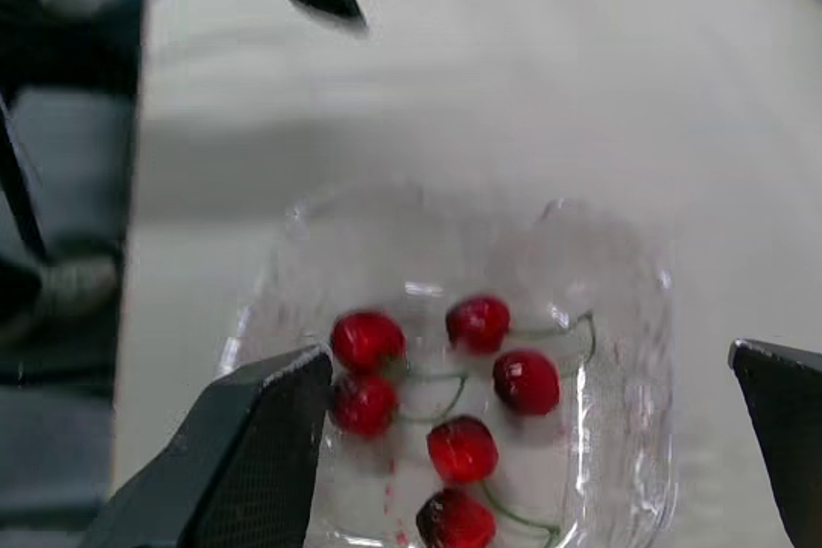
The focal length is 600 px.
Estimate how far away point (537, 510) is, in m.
0.256
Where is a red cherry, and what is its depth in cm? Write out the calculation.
Pixel: (526, 377)
Opposite edges: (526, 349), (526, 415)
Apparent size = 415 - 349 = 66 px
Physical size ~ 2.9 cm
Distance = focal length * physical size / apparent size = 600 * 2.9 / 66 = 26.4 cm
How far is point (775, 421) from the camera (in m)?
0.088
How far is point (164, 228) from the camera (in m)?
0.319
